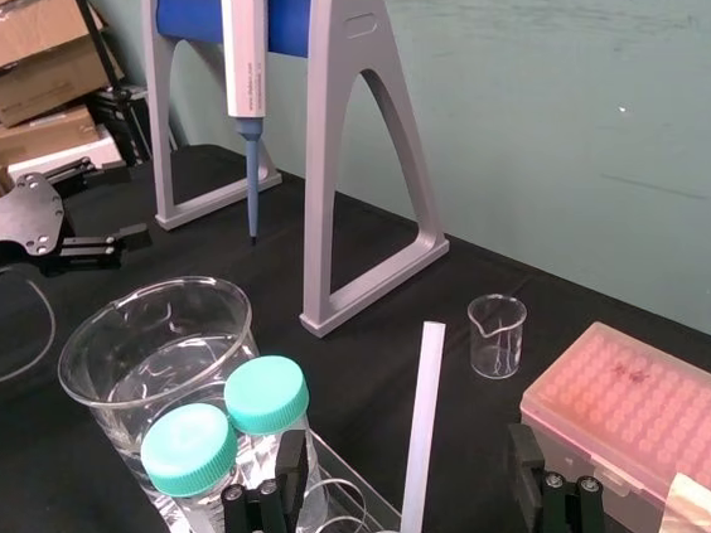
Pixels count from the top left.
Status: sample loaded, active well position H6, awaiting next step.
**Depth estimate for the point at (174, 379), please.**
26.6 cm

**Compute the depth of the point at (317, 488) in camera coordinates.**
24.8 cm

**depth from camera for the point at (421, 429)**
15.8 cm

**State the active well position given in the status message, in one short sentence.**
The active well position is H6.

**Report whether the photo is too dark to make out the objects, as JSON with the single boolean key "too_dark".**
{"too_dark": false}

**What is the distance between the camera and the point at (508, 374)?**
34.5 cm

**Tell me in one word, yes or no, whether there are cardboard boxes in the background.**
Yes

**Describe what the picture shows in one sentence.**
Lab equipment, including a pipette hanging on a stand, glass beakers, two bottles with teal lids and a pink pipette tip box, sits on a black-covered table against a green wall.

